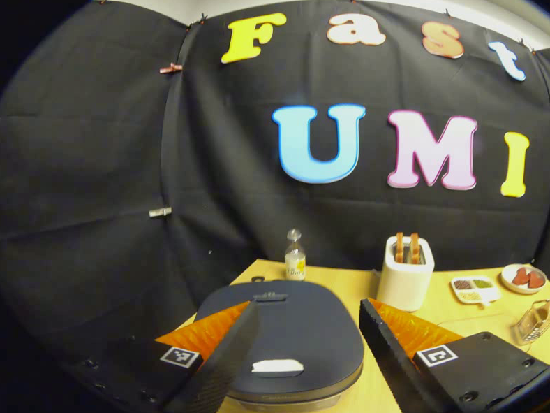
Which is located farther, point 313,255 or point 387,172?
point 313,255

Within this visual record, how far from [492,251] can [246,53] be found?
4.558 feet

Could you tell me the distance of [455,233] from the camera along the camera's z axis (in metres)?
0.606

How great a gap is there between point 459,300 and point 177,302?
3.777 ft

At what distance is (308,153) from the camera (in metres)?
0.755

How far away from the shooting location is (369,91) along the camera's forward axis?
0.636 m

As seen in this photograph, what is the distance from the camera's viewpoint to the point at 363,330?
0.115 metres

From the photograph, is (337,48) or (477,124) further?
(337,48)

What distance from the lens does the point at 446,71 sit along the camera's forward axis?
0.493 m

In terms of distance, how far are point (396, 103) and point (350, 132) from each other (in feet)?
0.694

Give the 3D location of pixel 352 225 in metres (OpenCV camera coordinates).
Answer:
(0.269, 0.076, 0.746)

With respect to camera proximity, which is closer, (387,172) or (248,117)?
(387,172)

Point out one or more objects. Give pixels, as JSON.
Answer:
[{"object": "pale button", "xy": [276, 367]}, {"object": "rice cooker", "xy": [287, 335]}]

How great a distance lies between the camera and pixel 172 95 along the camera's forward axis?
0.855 m

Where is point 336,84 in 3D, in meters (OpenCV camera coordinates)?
(0.205, -0.500, 0.672)

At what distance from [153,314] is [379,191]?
110.3cm

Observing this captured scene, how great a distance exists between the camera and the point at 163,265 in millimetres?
901

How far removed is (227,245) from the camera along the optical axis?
3.060 feet
